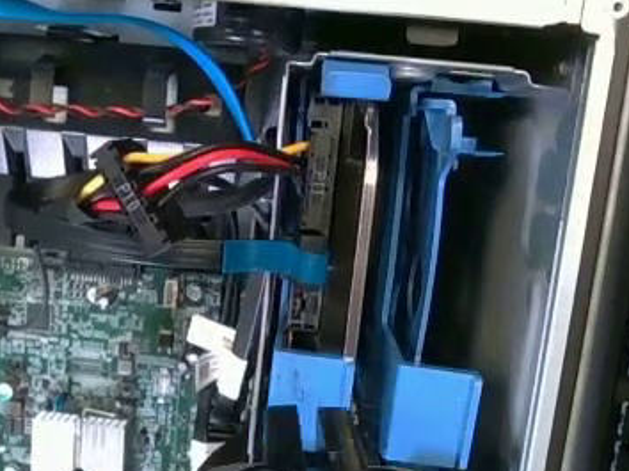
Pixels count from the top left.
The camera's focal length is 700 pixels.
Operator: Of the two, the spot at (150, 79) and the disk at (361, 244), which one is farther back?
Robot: The spot at (150, 79)
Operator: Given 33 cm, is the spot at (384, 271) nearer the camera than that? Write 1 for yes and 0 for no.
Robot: 1
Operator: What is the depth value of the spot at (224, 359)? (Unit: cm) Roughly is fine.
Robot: Approximately 26 cm
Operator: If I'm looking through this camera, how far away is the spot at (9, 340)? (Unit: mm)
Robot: Approximately 322 mm
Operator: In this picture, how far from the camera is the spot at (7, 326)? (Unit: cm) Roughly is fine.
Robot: Approximately 31 cm
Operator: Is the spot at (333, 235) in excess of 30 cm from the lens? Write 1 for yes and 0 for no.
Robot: 0
